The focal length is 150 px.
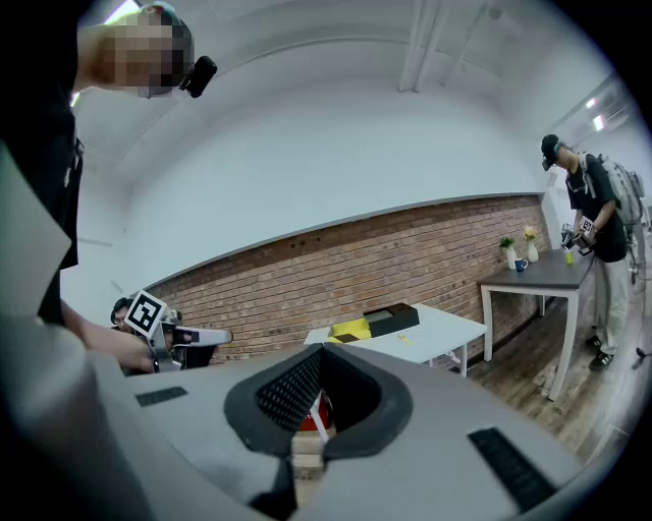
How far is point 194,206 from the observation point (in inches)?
40.23

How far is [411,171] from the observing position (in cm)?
93.1

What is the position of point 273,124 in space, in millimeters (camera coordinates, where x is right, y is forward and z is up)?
(-454, 1032, 1221)

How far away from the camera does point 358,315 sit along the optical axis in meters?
1.014

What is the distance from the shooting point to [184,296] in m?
1.141

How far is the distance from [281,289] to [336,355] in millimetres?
1044

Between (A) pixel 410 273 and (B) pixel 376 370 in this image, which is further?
(A) pixel 410 273

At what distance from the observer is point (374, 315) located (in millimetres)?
832

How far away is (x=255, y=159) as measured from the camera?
3.331ft

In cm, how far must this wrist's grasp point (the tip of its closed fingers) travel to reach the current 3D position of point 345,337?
67.9

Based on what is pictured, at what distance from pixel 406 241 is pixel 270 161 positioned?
1.184 meters

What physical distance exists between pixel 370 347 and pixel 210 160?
1.846 m

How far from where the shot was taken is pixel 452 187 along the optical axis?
2.927 ft

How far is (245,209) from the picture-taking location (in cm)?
99.2

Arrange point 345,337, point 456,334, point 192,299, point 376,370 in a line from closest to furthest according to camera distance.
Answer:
point 376,370 → point 456,334 → point 345,337 → point 192,299

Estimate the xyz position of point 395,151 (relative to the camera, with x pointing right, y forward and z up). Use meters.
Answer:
(0.533, 0.953, 0.859)

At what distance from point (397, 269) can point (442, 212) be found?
2.042 ft

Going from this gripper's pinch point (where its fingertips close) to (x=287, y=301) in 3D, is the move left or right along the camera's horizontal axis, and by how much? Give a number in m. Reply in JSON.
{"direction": "left", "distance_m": 0.262}

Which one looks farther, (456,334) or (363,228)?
(363,228)

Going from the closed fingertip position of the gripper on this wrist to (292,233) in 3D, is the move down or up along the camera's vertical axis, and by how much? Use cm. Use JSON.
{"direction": "up", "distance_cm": 25.3}

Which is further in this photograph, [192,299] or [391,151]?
[192,299]

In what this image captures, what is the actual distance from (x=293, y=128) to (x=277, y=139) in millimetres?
171

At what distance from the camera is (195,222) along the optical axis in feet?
3.324

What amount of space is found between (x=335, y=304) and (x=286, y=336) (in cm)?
42.8

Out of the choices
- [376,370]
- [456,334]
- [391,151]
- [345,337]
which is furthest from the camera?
[391,151]

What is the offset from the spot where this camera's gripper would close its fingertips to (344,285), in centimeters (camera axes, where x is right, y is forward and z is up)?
(13.9, 93.4, -9.4)

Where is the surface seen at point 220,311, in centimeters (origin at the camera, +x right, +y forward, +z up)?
(-86.6, 109.7, -39.5)
